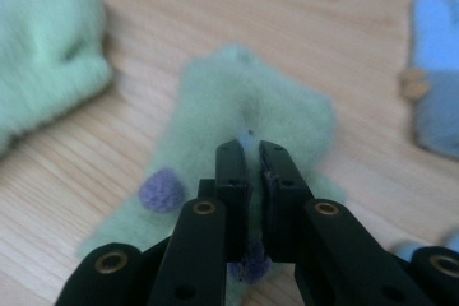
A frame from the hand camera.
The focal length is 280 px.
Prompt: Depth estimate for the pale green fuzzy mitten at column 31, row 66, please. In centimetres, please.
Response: 12.3 centimetres

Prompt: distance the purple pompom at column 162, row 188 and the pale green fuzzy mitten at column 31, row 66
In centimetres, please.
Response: 9.0 centimetres

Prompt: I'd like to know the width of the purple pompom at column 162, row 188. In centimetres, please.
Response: 1.3 centimetres

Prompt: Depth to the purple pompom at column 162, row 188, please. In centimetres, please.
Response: 8.9 centimetres

